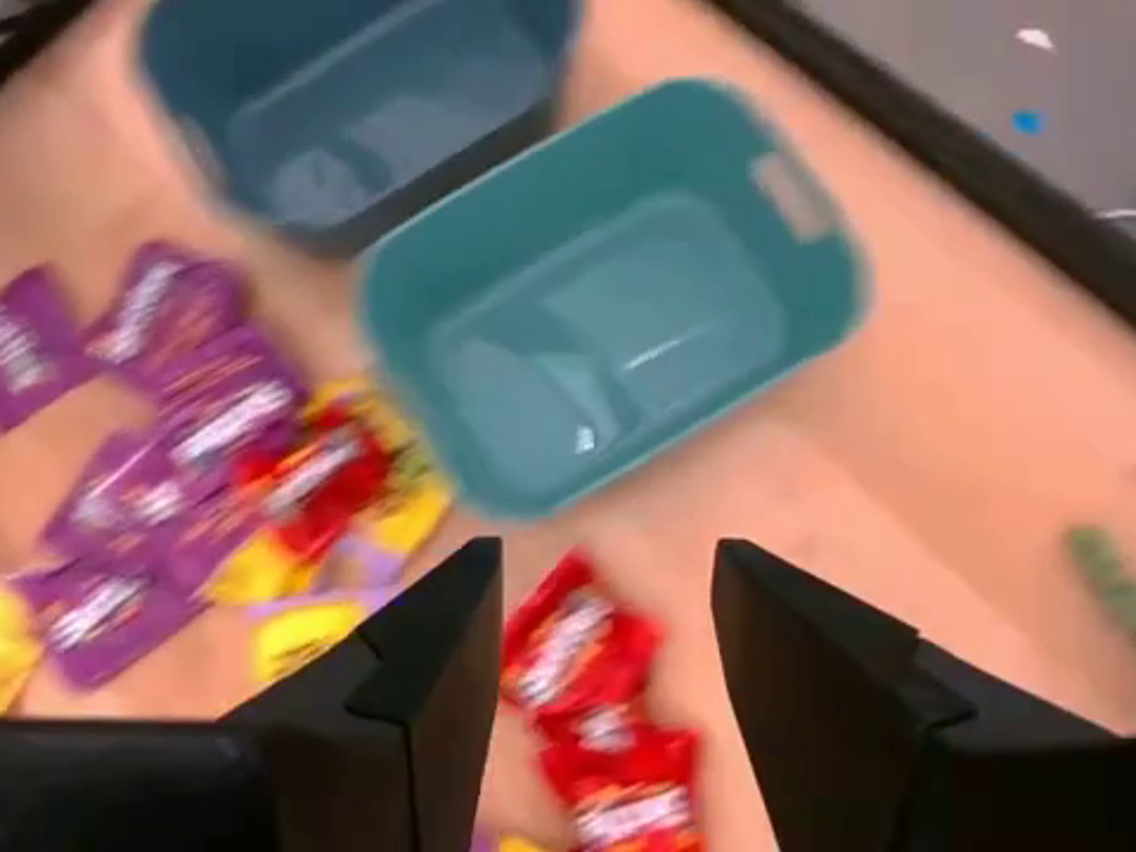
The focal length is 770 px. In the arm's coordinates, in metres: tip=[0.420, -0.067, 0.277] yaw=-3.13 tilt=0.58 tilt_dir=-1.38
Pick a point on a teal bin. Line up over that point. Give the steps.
Teal bin: pixel (607, 308)
Where the gripper would land: (626, 588)
Gap right in the picture ≈ -0.005 m
Gap up in the picture ≈ 0.145 m
Picture right, in the arm's axes = (cos(yaw), sin(yaw)) = (cos(-3.13), sin(-3.13)) = (-1.000, -0.012)
Picture up, in the arm's axes = (-sin(yaw), cos(yaw)) = (0.012, -1.000)
Move = gap right * picture right + gap up * picture up = -0.005 * (-1.000, -0.012) + 0.145 * (0.012, -1.000) = (0.007, -0.145) m
Goal = tip + move = (0.420, -0.067) + (0.007, -0.145) = (0.427, -0.212) m
Length of the move = sqrt(0.007^2 + (-0.145)^2) = 0.145 m
Already lined up (within 0.02 m)? 0.145 >= 0.02, so no
